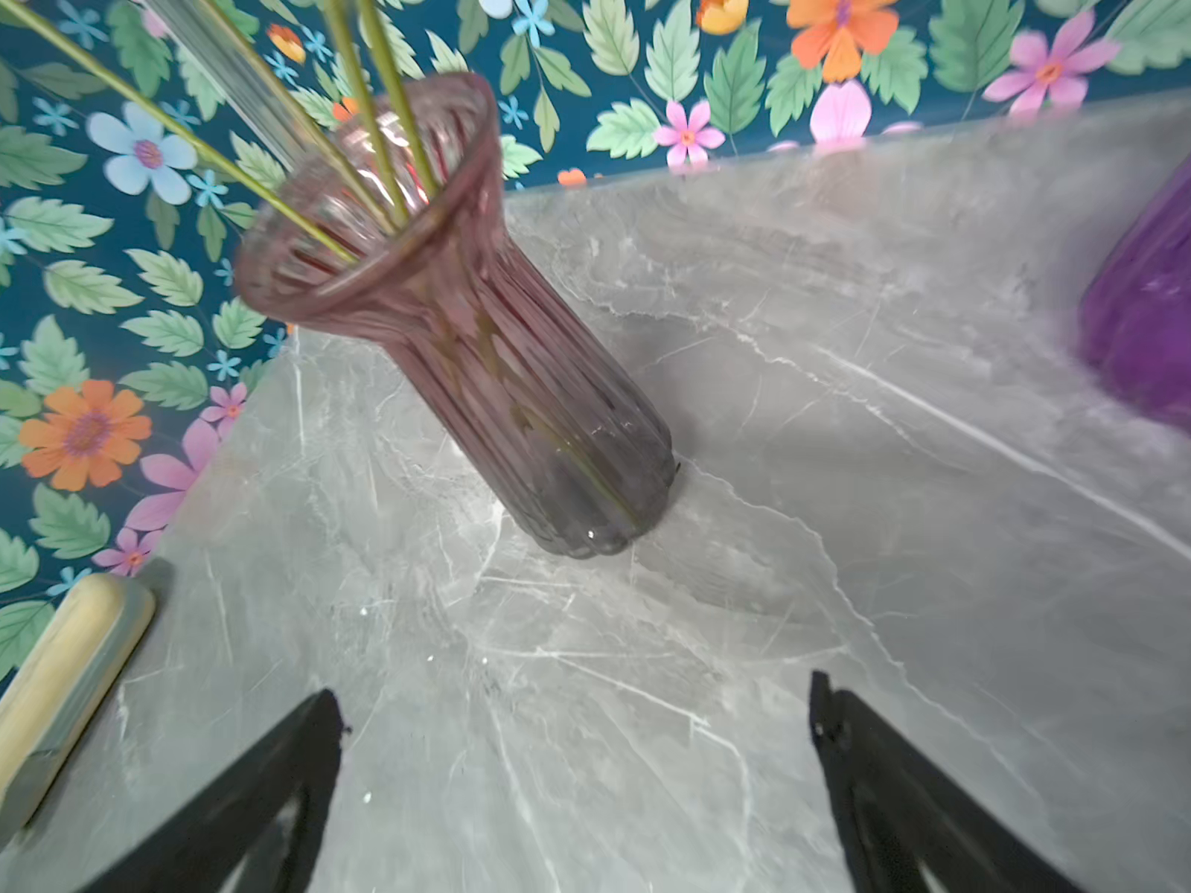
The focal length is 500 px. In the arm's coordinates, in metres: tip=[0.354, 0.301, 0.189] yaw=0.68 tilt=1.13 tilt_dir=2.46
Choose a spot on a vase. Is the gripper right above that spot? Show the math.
Vase: pixel (561, 432)
Going straight down, the gripper lands at: (729, 769)
Error right in the image ~ -0.033 m
Error up in the image ~ 0.112 m
Image right, in the arm's axes = (cos(yaw), sin(yaw)) = (cos(0.68), sin(0.68)) = (0.778, 0.629)
Image up, in the arm's axes = (-sin(yaw), cos(yaw)) = (-0.629, 0.778)
Move = error right * image right + error up * image up = -0.033 * (0.778, 0.629) + 0.112 * (-0.629, 0.778) = (-0.096, 0.066) m
Goal = tip + move = (0.354, 0.301) + (-0.096, 0.066) = (0.258, 0.367) m
Length of the move = sqrt((-0.096)**2 + 0.066**2) = 0.116 m
Lined up (within 0.02 m)? 0.116 >= 0.02, so no
